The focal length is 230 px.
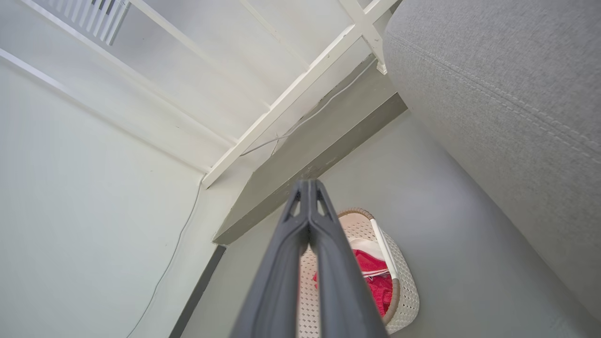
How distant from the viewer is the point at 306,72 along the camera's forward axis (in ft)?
2.431

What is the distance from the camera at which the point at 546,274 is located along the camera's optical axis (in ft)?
1.019

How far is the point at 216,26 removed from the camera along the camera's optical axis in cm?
84.1

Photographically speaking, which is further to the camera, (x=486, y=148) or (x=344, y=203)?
(x=344, y=203)

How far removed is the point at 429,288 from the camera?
1.343 feet

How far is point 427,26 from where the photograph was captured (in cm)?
28.6

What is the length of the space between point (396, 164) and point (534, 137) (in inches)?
17.94

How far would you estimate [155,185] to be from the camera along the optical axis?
88.5 cm

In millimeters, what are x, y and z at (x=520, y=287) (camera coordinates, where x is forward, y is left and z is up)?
(325, -325, -178)

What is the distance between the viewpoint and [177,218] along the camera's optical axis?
3.090 ft

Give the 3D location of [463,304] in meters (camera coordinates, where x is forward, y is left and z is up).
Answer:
(0.365, -0.265, -0.224)

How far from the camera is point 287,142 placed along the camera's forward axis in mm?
1019

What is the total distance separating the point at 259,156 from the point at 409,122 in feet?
2.249

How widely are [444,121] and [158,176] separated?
3.141 feet

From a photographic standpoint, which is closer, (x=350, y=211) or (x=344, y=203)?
(x=350, y=211)

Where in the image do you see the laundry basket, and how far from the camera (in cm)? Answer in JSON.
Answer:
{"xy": [404, 287], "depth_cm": 34.7}

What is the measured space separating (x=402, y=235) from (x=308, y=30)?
2.624ft

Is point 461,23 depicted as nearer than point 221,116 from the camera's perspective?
Yes
